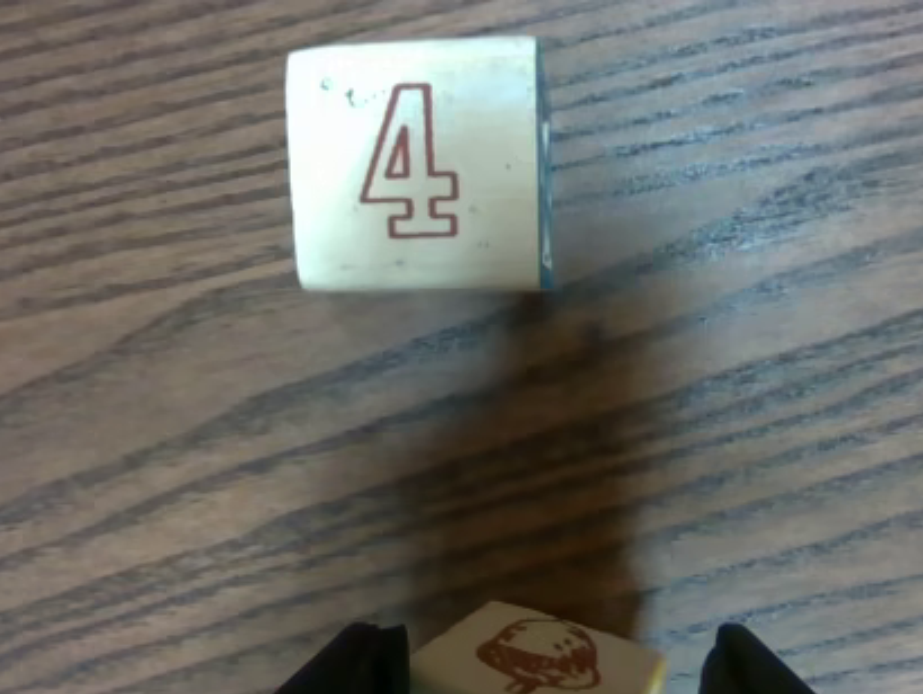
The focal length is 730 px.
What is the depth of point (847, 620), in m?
0.123
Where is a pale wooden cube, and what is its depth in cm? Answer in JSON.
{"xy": [419, 134], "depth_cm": 8.8}
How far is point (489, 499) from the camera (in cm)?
12.4
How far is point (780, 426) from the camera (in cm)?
12.0
